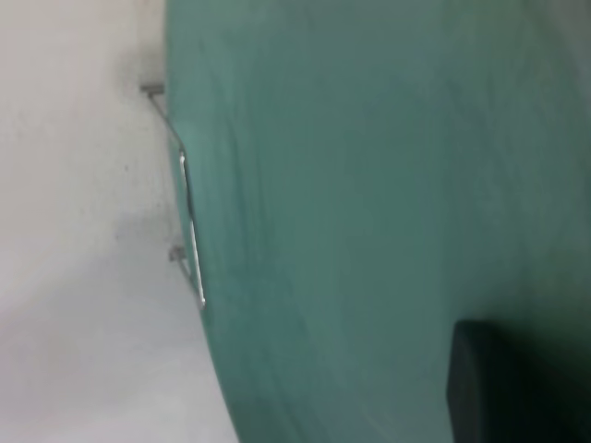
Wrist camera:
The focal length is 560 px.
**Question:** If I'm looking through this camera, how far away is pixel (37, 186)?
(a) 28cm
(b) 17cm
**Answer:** a

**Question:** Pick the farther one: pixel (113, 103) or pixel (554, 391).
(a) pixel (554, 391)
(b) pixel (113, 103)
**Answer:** b

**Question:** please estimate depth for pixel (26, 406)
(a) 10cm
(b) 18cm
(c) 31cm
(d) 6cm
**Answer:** c

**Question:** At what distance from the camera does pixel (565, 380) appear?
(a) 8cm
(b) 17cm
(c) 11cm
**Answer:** c

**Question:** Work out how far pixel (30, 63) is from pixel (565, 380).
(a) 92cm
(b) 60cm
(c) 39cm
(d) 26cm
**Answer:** d

